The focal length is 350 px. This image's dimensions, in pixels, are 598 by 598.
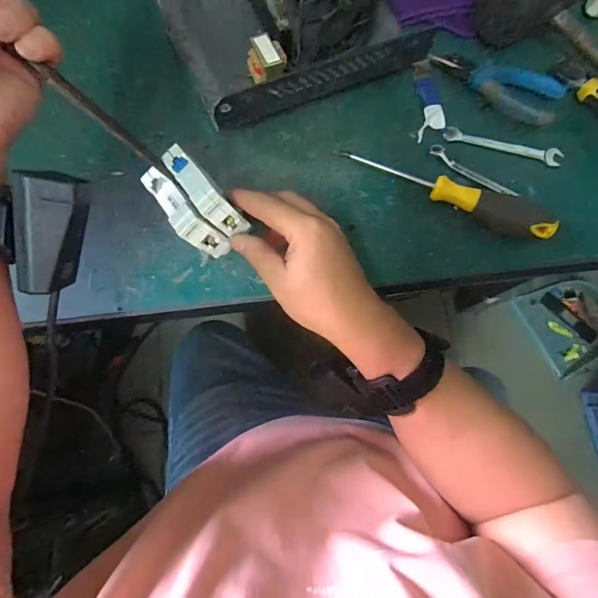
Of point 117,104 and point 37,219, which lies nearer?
point 37,219

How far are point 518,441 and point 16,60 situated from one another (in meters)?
0.418

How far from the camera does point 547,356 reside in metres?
1.156

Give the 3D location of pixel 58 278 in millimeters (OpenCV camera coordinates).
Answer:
(-146, -13, 217)

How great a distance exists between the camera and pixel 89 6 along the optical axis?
1.280ft

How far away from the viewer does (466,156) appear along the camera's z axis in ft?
1.153

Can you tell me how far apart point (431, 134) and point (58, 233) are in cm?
34.1

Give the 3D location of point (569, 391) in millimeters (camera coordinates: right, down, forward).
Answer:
(891, 302, 1149)

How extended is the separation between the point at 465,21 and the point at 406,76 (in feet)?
0.298

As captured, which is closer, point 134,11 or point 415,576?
point 415,576

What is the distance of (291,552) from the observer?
235 millimetres

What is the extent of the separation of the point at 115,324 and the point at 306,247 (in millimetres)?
989

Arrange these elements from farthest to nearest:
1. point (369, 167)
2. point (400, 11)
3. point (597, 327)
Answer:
1. point (597, 327)
2. point (400, 11)
3. point (369, 167)

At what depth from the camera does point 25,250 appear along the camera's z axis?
0.664 ft

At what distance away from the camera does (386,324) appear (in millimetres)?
250

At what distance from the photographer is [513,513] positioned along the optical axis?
0.256 m

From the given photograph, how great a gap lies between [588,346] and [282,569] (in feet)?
4.473

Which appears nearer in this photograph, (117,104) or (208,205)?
(208,205)

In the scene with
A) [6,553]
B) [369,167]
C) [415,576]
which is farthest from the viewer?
[369,167]

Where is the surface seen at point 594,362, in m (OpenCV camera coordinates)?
(0.957, 0.204, 1.124)

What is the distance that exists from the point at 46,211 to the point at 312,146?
24.2cm

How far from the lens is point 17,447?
238mm

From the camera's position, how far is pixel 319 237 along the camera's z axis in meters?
0.234
